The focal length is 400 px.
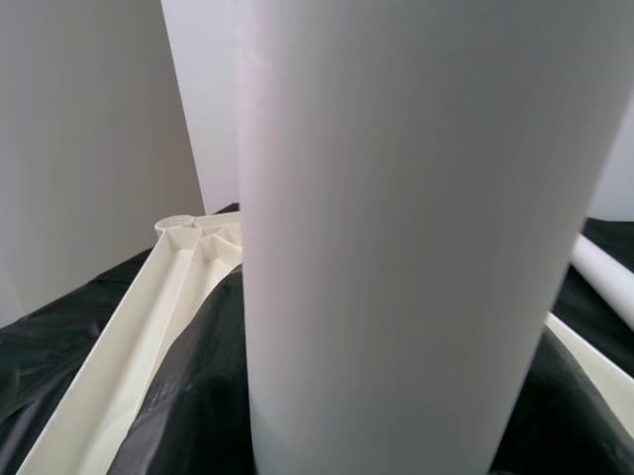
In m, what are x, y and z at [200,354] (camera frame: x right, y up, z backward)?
(-0.018, -0.018, -0.060)

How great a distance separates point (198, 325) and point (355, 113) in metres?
0.044

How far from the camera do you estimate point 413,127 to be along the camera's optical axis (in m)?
0.042

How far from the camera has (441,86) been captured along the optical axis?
1.61 inches

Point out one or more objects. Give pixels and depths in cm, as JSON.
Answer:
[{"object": "held leg", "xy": [395, 237], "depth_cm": 4.7}]

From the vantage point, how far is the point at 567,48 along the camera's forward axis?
1.60 inches

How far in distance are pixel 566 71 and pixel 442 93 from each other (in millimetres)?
13

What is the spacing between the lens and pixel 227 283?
0.248 feet

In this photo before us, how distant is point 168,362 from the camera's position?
0.063 m

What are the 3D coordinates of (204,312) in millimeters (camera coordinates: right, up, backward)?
(-20, -14, -70)

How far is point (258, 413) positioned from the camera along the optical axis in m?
0.058

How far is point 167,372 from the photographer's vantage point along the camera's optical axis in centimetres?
6.1

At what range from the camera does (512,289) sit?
0.170ft
